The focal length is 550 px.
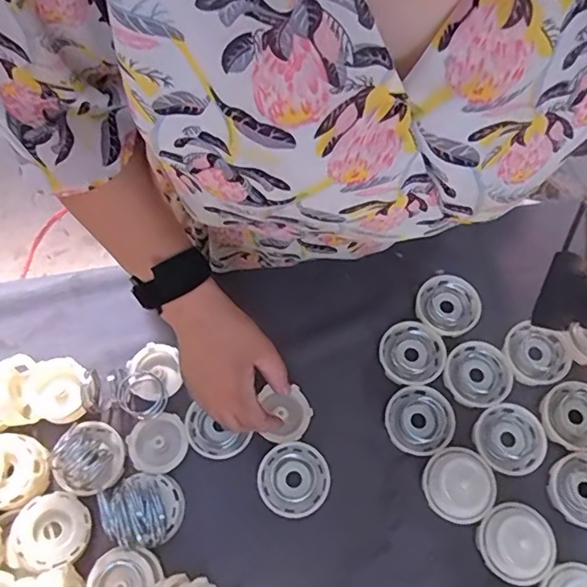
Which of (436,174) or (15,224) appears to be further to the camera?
(15,224)

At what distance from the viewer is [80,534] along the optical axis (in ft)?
1.455

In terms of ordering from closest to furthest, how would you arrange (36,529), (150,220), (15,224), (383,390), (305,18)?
1. (305,18)
2. (150,220)
3. (36,529)
4. (383,390)
5. (15,224)

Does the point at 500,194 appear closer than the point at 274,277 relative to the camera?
Yes

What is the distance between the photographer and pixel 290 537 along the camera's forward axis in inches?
18.10

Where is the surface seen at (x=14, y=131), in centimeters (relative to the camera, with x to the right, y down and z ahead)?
(-15.8, -9.2, 30.9)

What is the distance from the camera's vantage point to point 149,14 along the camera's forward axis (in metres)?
0.221

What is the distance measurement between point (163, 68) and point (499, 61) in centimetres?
14.6

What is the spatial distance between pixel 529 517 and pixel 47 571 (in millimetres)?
385

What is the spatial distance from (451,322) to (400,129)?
1.017 ft

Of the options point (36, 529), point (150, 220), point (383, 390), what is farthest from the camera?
point (383, 390)

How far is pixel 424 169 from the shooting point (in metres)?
0.287

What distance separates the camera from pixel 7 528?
1.489 feet

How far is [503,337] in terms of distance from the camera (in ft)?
1.723

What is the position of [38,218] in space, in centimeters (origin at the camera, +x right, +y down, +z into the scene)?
(-50.1, -14.8, 107.3)

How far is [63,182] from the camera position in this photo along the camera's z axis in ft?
1.122

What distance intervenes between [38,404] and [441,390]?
36.4 cm

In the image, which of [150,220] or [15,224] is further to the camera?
[15,224]

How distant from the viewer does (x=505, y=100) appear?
0.250 meters

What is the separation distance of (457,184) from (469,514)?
29.5 centimetres

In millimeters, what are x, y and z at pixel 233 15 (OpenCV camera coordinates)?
(-24, -109, 214)

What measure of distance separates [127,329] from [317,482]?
230 millimetres

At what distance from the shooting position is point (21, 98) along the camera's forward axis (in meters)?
0.297
